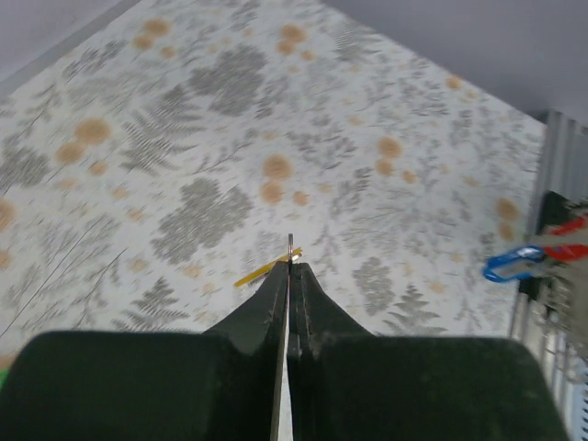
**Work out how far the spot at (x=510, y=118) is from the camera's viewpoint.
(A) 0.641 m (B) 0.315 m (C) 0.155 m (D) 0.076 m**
A

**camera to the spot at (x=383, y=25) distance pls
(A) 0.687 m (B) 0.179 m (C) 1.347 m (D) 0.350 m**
A

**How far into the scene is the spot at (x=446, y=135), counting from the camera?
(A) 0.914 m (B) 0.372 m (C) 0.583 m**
C

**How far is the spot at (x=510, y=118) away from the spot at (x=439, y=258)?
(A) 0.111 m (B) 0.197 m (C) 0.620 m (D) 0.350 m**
D

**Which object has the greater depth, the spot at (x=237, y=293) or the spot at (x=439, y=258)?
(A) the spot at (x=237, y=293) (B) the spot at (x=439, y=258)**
B

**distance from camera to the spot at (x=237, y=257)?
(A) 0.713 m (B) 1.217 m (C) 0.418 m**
C

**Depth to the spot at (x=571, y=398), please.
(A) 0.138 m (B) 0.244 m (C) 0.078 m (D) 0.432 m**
D

